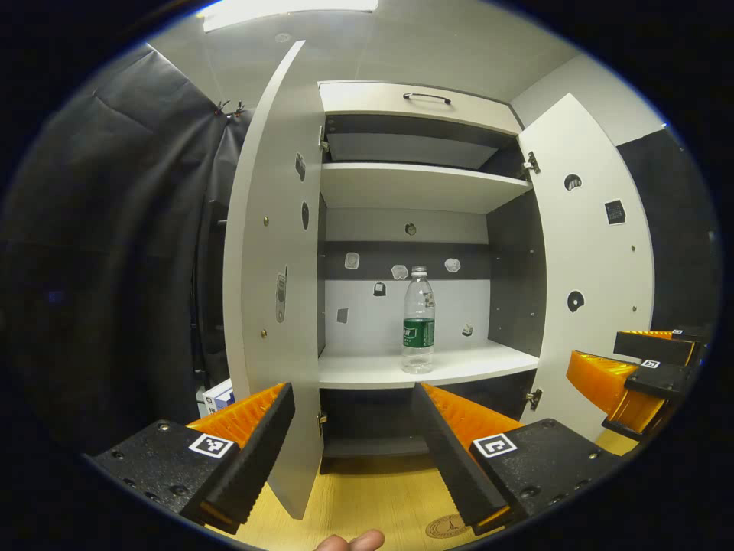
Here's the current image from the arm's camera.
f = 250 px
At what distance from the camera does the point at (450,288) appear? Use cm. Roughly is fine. 66 centimeters
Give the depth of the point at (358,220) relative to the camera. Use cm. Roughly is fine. 66 centimeters
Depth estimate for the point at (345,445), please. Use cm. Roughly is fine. 39 centimeters
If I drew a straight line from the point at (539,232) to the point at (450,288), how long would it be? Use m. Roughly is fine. 0.31 meters
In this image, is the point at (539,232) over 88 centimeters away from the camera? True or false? false
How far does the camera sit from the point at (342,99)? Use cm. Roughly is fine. 41 centimeters
